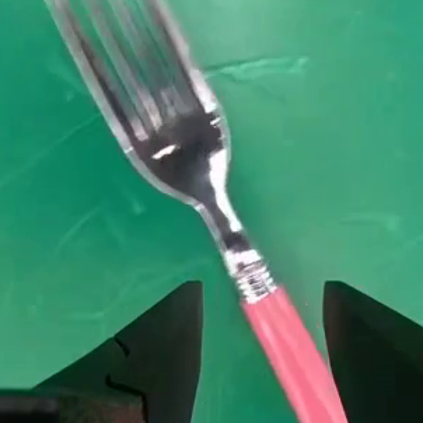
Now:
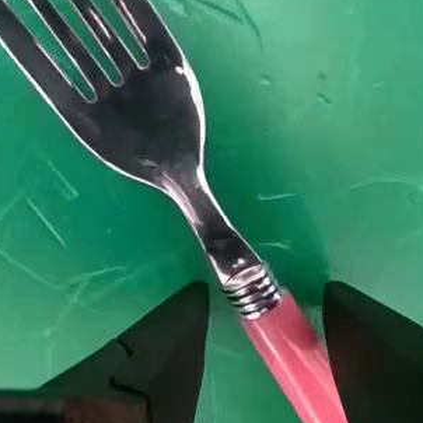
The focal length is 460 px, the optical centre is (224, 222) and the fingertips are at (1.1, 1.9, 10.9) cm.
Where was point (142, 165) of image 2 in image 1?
[179, 185]
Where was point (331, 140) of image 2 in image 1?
[327, 187]
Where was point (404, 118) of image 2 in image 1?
[379, 175]
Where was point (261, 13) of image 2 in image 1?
[290, 95]
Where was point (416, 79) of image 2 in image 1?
[388, 148]
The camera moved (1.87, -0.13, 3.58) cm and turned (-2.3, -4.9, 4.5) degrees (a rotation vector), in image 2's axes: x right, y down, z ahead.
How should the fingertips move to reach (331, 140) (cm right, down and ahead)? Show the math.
Same point in image 1: (327, 187)
Lens distortion: small
With the camera's turn undone = (327, 187) rotated by (2.3, 4.9, -4.5) degrees = (366, 158)
Parallax in x = 366 − 331 = 35 px
Pixels from centre = 366 − 224 = 142 px
Depth = (focal length × move right − pixels from centre × move ahead) ÷ parallax = (460 × 1.87 − 142 × 3.58) ÷ 35 = (860.2 − 508.36) ÷ 35 = 351.84 ÷ 35 = 10.1 cm
Right of the camera = (x − centre x) × depth ÷ focal length = (331 − 224) × 10.1 ÷ 460 = 2.3 cm
Down from the camera = (y − centre y) × depth ÷ focal length = (140 − 222) × 10.1 ÷ 460 = -1.8 cm
From the fingertips = (right, down, depth) − fingertips = (2.3, -1.8, 10.1) − (1.1, 1.9, 10.9) = (1.2, -3.7, -0.8) cm
If I closed now, would that point be between the fingertips? no
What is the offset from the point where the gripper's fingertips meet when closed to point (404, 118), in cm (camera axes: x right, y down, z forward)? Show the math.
Same point in image 1: (379, 175)
Lens distortion: small
With the camera's turn undone = (379, 175) rotated by (2.3, 4.9, -4.5) degrees = (420, 140)
Parallax in y = 140 − 118 = 22 px
Pixels from centre = 140 − 222 = -82 px
Depth = (focal length × move down − pixels from centre × move ahead) ÷ parallax = (460 × (-0.13) − (-82) × 3.58) ÷ 22 = (-59.8 − (-293.56)) ÷ 22 = 233.76 ÷ 22 = 10.6 cm
Right of the camera = (x − centre x) × depth ÷ focal length = (404 − 224) × 10.6 ÷ 460 = 4.1 cm
Down from the camera = (y − centre y) × depth ÷ focal length = (118 − 222) × 10.6 ÷ 460 = -2.4 cm
From the fingertips = (right, down, depth) − fingertips = (4.1, -2.4, 10.6) − (1.1, 1.9, 10.9) = (3.0, -4.3, -0.3) cm
If I closed now, would that point be between the fingertips? no
